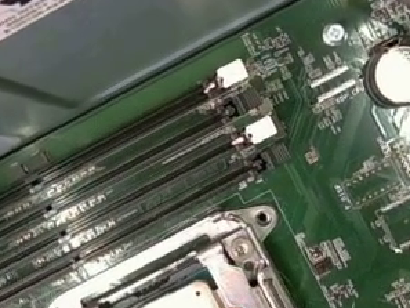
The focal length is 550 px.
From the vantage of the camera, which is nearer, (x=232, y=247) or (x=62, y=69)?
(x=62, y=69)

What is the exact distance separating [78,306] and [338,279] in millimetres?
96

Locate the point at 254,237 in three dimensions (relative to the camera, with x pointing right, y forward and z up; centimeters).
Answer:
(1.8, 19.3, -3.0)

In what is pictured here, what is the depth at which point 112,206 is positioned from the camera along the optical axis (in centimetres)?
19.6

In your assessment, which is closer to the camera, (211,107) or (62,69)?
(62,69)

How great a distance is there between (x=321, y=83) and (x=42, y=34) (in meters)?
0.118

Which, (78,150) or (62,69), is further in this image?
(78,150)

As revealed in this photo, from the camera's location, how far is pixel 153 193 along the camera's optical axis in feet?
0.641

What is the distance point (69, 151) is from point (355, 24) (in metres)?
0.111

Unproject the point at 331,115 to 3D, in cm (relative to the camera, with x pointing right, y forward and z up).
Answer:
(4.6, 19.7, 1.4)

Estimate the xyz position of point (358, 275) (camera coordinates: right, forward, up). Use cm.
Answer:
(5.7, 19.8, -4.5)

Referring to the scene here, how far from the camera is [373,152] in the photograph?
0.197 m

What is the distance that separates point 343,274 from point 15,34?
147 millimetres

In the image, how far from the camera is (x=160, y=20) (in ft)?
0.455

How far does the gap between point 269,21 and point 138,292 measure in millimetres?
107

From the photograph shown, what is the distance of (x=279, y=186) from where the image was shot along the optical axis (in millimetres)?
197

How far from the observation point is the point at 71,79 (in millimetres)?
149

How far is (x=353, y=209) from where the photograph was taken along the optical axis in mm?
197

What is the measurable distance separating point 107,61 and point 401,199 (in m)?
0.116

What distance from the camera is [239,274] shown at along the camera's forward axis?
19.1 centimetres

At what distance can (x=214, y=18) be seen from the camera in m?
0.171
